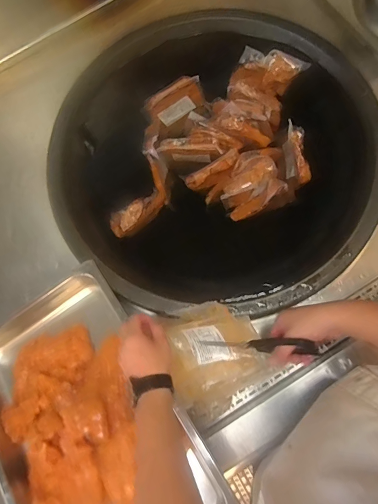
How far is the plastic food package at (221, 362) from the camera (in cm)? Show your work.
Edges: (195, 307), (229, 400)
Physical size ~ 19.2 cm
Apparent size = sqrt((229 - 195)**2 + (400 - 307)**2) = 99 px
Focal length ~ 360 px
Depth = focal length * physical size / apparent size = 360 * 19.2 / 99 = 69.8 cm
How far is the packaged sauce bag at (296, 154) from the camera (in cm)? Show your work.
Edges: (289, 120), (300, 186)
Physical size ~ 15.8 cm
Apparent size = sqrt((300 - 289)**2 + (186 - 120)**2) = 67 px
Depth = focal length * physical size / apparent size = 360 * 15.8 / 67 = 84.9 cm
